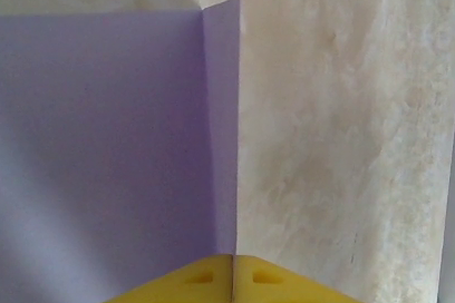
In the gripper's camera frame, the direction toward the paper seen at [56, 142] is up.
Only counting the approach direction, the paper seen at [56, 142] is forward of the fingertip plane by 0.03m.
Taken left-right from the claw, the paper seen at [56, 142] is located 0.05m left.
